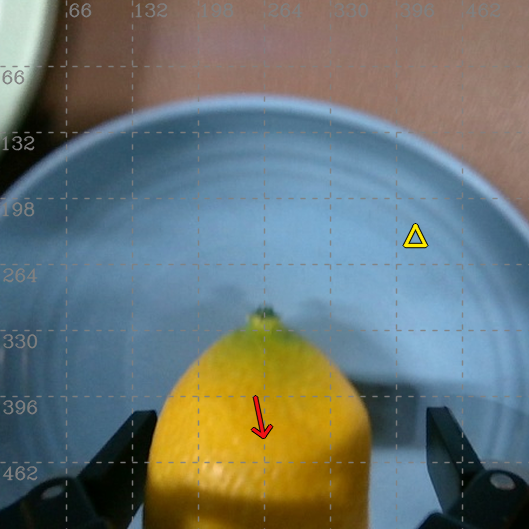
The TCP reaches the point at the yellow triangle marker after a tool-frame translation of 3.8cm right, 6.7cm up and 2.2cm back.
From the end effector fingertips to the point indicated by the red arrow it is 6.1cm.
